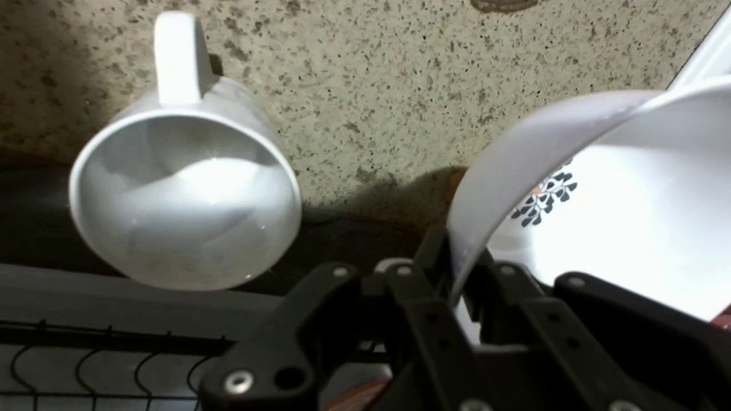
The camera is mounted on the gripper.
Prompt: Note to self: check how much farther point (45, 367) is from the camera than point (476, 249).
Response: 17.0 cm

Prompt: What's the depth of point (513, 396) in this frame?
Response: 8.3 cm

Prompt: For this image, determine the depth of point (671, 157).
Response: 17.2 cm

Prompt: What's the distance from my viewpoint to point (161, 138)?
Response: 27.0 cm

Prompt: How far does the camera sit from point (390, 59)?
Response: 28.9 cm

Prompt: Estimate the camera's range to point (501, 97).
Response: 32.9 cm

Prompt: How much is the distance from point (671, 157) to point (45, 367)?
Response: 39.7 cm

